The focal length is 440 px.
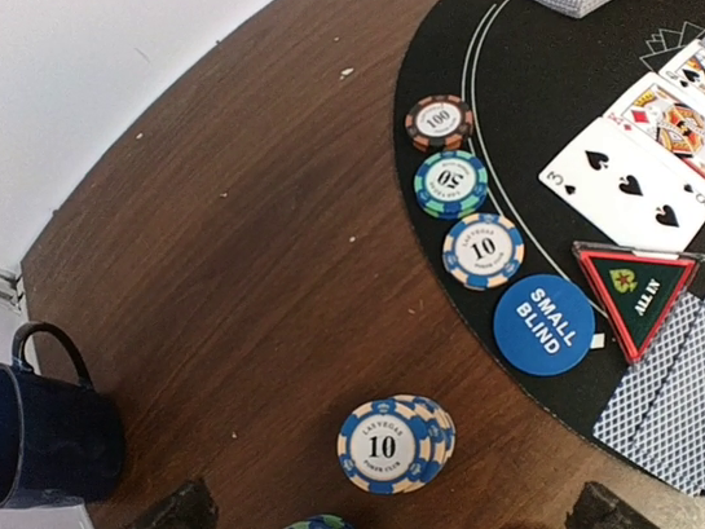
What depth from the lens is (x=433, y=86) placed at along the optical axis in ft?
0.880

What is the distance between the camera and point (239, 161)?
0.306 meters

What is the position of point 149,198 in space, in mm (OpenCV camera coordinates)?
(-167, -55, 331)

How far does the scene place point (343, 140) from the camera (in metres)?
0.279

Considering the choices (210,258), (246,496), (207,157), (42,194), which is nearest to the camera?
(246,496)

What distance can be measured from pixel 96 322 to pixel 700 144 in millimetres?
433

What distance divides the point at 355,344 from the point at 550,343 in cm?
9.8

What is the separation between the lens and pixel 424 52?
284 millimetres

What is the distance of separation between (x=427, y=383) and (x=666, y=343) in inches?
4.68

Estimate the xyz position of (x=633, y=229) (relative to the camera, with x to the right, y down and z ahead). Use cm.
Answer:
(14.2, -2.0, 18.9)

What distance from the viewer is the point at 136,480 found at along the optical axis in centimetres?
23.8

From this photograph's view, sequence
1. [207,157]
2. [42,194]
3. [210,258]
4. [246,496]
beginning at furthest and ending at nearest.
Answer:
1. [42,194]
2. [207,157]
3. [210,258]
4. [246,496]

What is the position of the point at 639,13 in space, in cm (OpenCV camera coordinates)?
(20.8, -19.2, 23.8)

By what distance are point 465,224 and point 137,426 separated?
0.241 meters

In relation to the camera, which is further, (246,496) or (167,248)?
(167,248)

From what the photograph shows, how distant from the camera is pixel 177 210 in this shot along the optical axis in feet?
1.022

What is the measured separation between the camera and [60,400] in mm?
218

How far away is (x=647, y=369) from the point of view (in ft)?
0.537

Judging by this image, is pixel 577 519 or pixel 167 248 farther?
pixel 167 248

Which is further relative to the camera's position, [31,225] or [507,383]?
[31,225]

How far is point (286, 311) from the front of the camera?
0.802 feet

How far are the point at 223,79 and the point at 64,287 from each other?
0.772 feet

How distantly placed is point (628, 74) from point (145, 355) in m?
0.369
